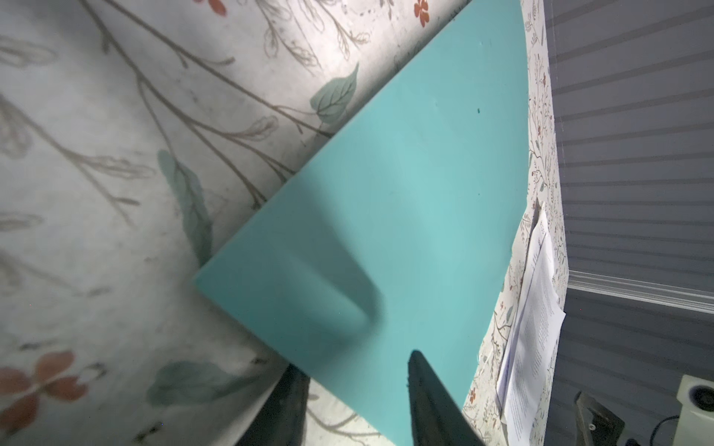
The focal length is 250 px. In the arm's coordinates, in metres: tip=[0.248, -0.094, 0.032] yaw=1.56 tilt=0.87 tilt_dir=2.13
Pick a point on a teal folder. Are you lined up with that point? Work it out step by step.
Teal folder: at (360, 273)
Going straight down, the gripper lands at: (320, 347)
Gap right in the picture ≈ 0.018 m
Gap up in the picture ≈ 0.028 m
Picture right, in the arm's axes = (cos(yaw), sin(yaw)) = (cos(1.56), sin(1.56)) = (0.011, 1.000)
Picture up, in the arm's axes = (-sin(yaw), cos(yaw)) = (-1.000, 0.011)
Move = gap right × picture right + gap up × picture up = 0.018 × (0.011, 1.000) + 0.028 × (-1.000, 0.011) = (-0.028, 0.018) m
Goal = tip + move = (0.248, -0.094) + (-0.028, 0.018) = (0.220, -0.076) m
Distance to move = √((-0.028)² + 0.018²) = 0.033 m
Lined up (within 0.02 m)? 0.033 ≥ 0.02, so no
